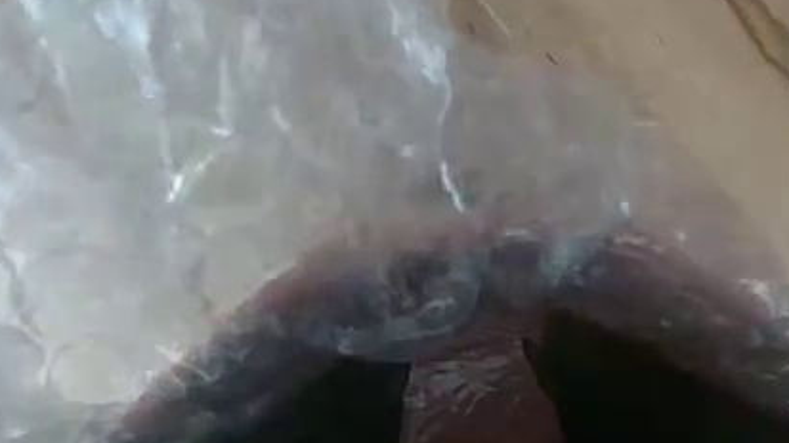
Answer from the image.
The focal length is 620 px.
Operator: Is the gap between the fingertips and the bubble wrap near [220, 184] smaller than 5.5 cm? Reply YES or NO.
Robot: NO
